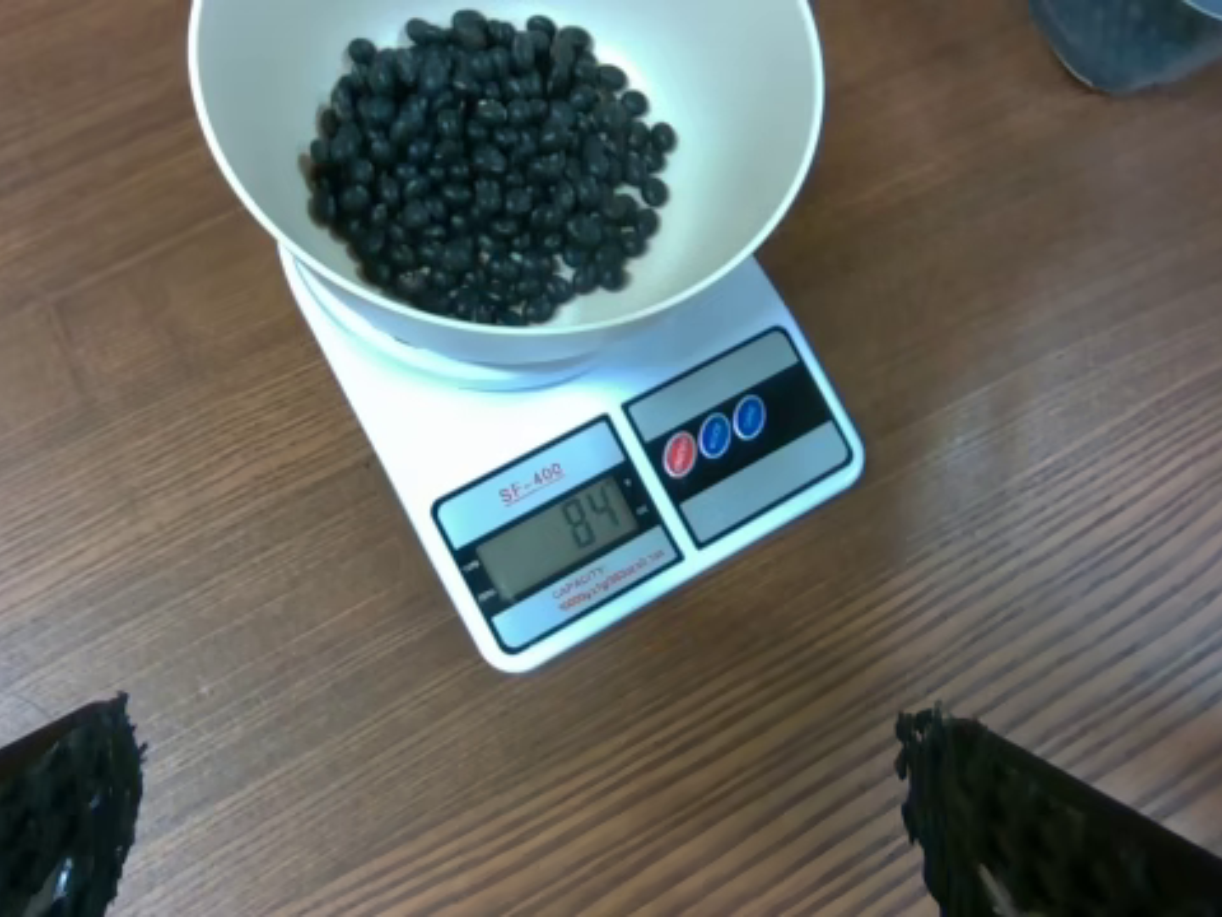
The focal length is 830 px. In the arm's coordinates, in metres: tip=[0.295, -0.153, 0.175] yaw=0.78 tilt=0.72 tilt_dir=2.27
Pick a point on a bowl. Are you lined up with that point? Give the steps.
Bowl: at (724, 59)
Going straight down, the gripper lands at: (498, 707)
Error right in the image: about 0.065 m
Error up in the image: about 0.200 m
Image right, in the arm's axes = (cos(yaw), sin(yaw)) = (cos(0.78), sin(0.78)) = (0.711, 0.703)
Image up, in the arm's axes = (-sin(yaw), cos(yaw)) = (-0.703, 0.711)
Move = error right * image right + error up * image up = 0.065 * (0.711, 0.703) + 0.200 * (-0.703, 0.711) = (-0.094, 0.188) m
Target = tip + move = (0.295, -0.153) + (-0.094, 0.188) = (0.201, 0.035) m
Distance to move = sqrt((-0.094)^2 + 0.188^2) = 0.210 m
Lined up (within 0.02 m)? 0.210 >= 0.02, so no
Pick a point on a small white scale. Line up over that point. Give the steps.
Small white scale: at (586, 482)
Going straight down, the gripper lands at: (498, 707)
Error right in the image: about 0.026 m
Error up in the image: about 0.072 m
Image right, in the arm's axes = (cos(yaw), sin(yaw)) = (cos(0.78), sin(0.78)) = (0.711, 0.703)
Image up, in the arm's axes = (-sin(yaw), cos(yaw)) = (-0.703, 0.711)
Move = error right * image right + error up * image up = 0.026 * (0.711, 0.703) + 0.072 * (-0.703, 0.711) = (-0.032, 0.069) m
Target = tip + move = (0.295, -0.153) + (-0.032, 0.069) = (0.263, -0.084) m
Distance to move = sqrt((-0.032)^2 + 0.069^2) = 0.076 m
Lined up already (within 0.02 m)? 0.076 >= 0.02, so no
